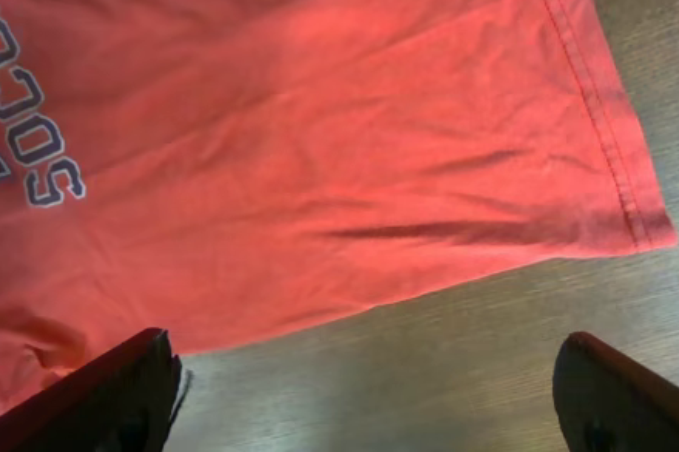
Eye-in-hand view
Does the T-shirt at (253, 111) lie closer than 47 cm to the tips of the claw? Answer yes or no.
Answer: yes
